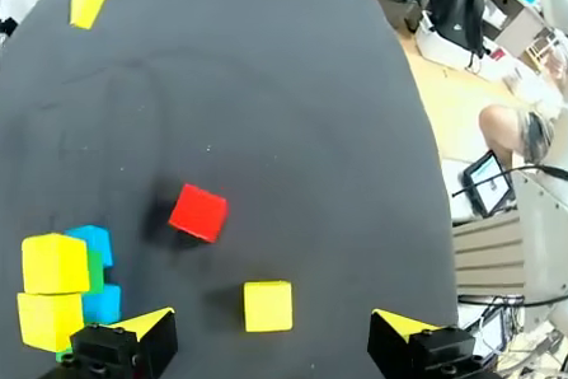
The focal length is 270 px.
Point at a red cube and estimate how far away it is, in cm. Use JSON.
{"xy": [198, 215], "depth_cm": 17.2}
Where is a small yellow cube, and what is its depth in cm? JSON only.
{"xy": [51, 318], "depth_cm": 9.5}
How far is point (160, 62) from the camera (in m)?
0.231
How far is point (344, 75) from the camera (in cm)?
24.5
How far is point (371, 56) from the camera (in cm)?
25.6
